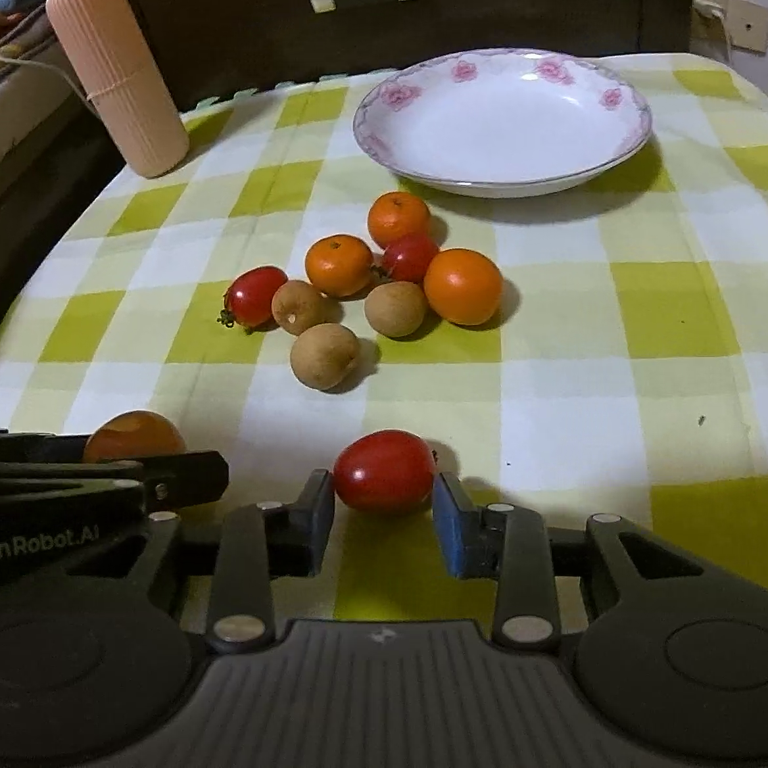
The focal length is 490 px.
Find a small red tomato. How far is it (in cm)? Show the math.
Location: (383, 472)
Edges: (333, 471), (435, 471)
Size in pixels = 435 - 333 = 102 px
True size ≈ 3.0 cm
Distance = focal length × true size / size in pixels = 490 × 3.0 / 102 = 14.4 cm
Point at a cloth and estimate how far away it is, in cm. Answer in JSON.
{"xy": [690, 362], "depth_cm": 18.2}
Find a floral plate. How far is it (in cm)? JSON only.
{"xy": [475, 122], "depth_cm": 29.8}
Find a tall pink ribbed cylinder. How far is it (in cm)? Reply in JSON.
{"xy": [91, 15], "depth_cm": 22.9}
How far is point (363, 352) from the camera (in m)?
0.22
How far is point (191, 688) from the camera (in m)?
0.04
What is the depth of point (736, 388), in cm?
16.9
